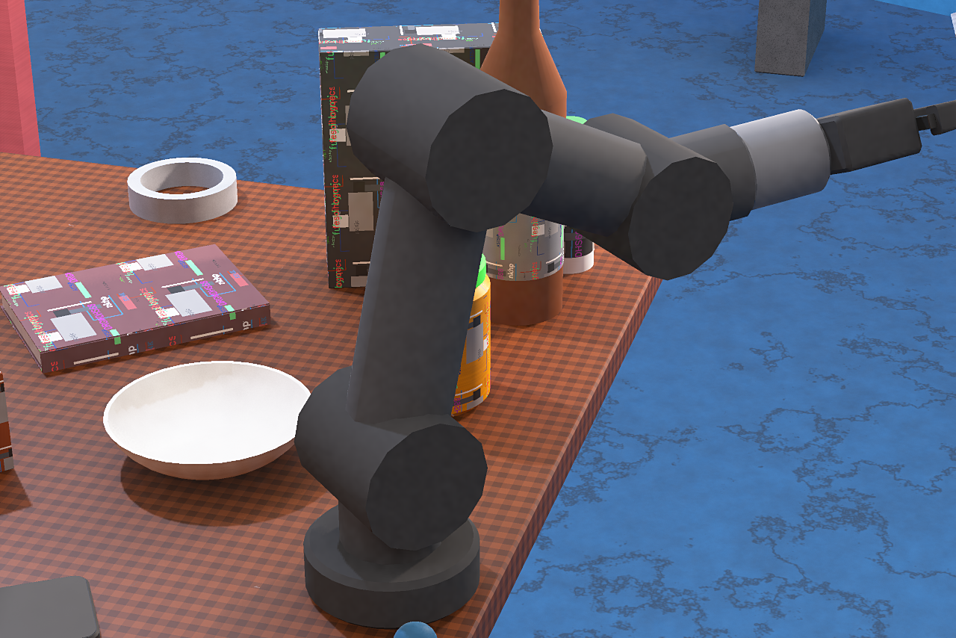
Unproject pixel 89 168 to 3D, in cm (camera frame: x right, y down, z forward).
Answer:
(-37.3, -14.4, 190.2)

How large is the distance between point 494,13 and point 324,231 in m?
3.501

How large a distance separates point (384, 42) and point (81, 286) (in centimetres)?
31.9

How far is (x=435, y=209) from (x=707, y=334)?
2.470m

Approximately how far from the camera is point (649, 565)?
2895mm

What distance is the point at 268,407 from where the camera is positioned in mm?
1456

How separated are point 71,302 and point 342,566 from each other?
47.2cm

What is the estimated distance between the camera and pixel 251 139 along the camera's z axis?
173.13 inches

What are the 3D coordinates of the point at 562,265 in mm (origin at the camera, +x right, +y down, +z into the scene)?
(68, -43, 1610)

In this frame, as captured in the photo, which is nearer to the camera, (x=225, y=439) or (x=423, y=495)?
(x=423, y=495)

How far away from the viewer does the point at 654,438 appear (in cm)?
322.3

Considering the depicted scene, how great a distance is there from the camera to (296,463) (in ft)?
4.631

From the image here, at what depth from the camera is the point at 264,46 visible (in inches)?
195.16

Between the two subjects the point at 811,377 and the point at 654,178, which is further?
the point at 811,377

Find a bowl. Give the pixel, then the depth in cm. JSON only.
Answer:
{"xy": [207, 418], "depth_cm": 145.9}

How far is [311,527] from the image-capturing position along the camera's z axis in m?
1.275

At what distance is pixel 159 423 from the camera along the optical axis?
144.5 cm

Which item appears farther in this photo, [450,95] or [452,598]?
[452,598]
